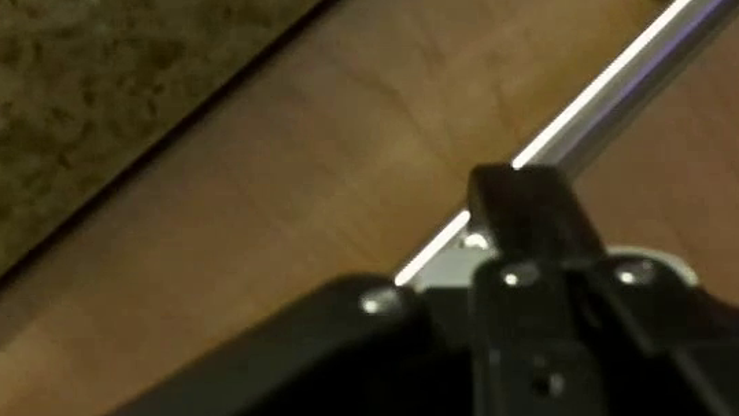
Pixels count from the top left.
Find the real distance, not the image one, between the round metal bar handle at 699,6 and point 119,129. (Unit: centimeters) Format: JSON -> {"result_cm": 10.8}
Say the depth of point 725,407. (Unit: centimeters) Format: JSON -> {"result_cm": 9.7}
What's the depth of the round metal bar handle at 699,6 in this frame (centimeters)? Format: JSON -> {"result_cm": 18.5}
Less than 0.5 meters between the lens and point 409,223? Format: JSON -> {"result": true}
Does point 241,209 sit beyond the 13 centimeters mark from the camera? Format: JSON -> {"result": true}
